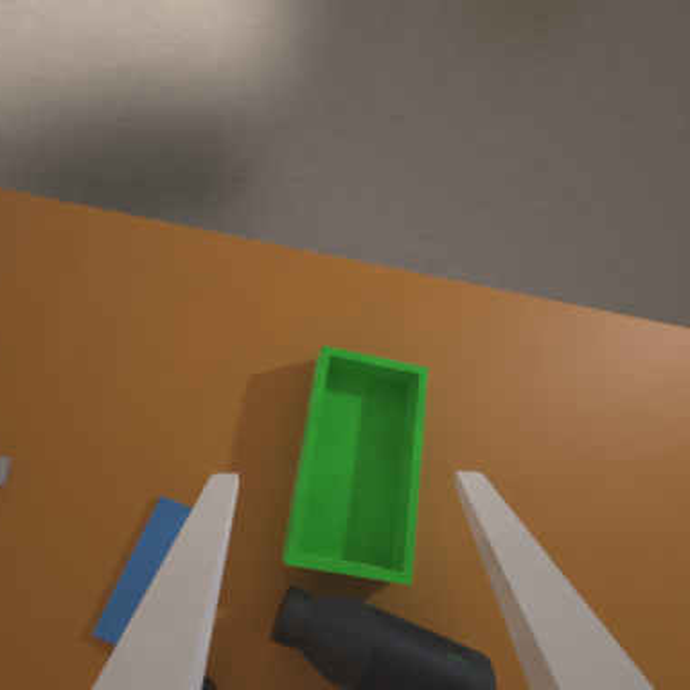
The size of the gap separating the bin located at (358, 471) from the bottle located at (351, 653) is 0.011 metres.
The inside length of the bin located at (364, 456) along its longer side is 0.129 metres.
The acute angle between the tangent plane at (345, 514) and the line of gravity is 90 degrees.
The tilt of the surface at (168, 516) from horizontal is 0 degrees.
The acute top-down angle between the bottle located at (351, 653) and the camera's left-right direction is 21 degrees.
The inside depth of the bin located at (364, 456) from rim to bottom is 0.022 metres.
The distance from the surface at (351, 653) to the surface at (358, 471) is 0.107 metres.
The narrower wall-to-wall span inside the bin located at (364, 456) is 0.066 metres.
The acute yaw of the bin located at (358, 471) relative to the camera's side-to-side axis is 82 degrees.
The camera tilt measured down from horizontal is 66 degrees.
